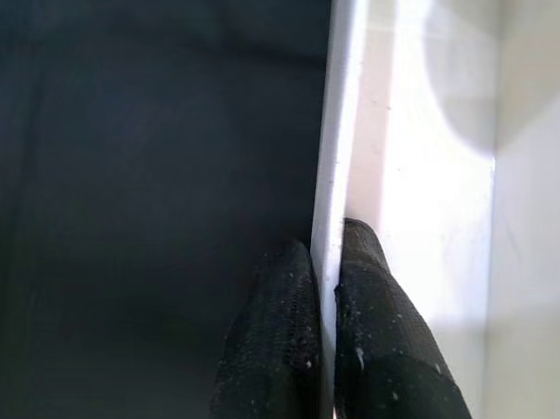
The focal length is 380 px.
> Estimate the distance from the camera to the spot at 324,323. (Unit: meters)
0.072 m
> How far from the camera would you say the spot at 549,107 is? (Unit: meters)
0.136 m
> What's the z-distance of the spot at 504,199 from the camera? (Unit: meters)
0.146 m
